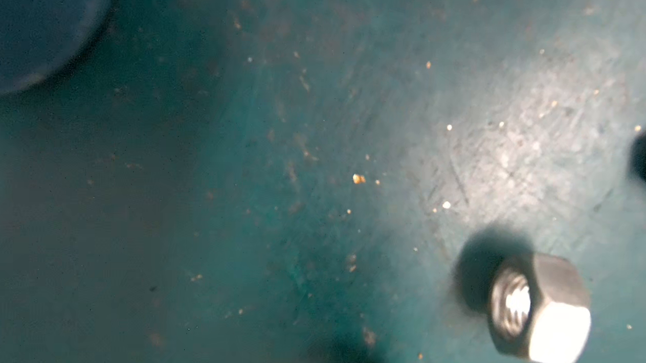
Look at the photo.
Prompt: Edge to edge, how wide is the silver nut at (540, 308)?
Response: About 0.9 in, judging by the image.

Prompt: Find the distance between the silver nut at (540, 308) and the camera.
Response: 2.9 in or so.

